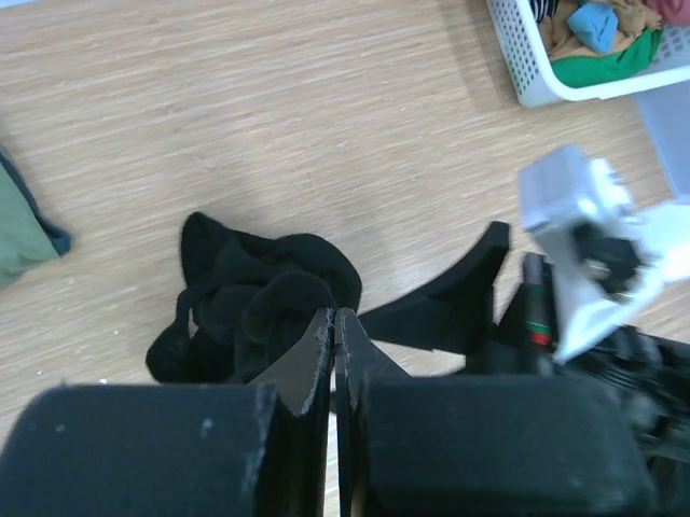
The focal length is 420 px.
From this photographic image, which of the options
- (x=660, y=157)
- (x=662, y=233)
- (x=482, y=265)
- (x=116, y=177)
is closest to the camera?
(x=662, y=233)

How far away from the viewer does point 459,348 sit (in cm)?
26.9

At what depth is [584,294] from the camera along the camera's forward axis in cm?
15.7

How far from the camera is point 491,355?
0.169 meters

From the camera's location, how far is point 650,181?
1.917ft

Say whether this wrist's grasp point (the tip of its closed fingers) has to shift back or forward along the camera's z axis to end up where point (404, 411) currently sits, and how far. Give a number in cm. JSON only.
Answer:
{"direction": "back", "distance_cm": 11.6}

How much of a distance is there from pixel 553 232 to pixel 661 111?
618 millimetres

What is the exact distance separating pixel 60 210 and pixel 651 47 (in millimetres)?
730

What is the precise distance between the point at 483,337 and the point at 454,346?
0.038 m

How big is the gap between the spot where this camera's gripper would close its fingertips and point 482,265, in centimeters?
10.3

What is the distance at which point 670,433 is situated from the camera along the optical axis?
0.184 metres

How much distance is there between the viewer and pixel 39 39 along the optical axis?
18.44 inches

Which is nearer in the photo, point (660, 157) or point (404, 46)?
point (404, 46)

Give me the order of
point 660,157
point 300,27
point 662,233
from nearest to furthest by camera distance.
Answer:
1. point 662,233
2. point 300,27
3. point 660,157

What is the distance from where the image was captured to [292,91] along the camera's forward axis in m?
0.512

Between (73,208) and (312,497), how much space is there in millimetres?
490

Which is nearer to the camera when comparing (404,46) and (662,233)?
(662,233)

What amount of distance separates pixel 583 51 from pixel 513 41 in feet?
0.270

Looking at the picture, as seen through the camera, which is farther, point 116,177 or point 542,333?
point 116,177

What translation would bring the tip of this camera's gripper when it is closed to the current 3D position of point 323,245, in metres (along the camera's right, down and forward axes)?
(-0.019, -0.034, 0.279)

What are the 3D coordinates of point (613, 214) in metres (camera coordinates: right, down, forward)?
(0.088, -0.015, 0.138)

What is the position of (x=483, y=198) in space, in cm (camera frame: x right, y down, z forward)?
(17.5, -7.9, 53.8)

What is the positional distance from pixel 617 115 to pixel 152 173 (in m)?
0.619

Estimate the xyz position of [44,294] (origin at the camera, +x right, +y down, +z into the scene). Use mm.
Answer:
(-316, 35, 438)

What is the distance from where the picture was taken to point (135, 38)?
1.598 feet

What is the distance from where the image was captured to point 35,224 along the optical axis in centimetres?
41.3

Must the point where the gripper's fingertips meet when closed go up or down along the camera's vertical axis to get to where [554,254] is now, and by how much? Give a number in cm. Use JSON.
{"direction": "up", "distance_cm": 2.0}
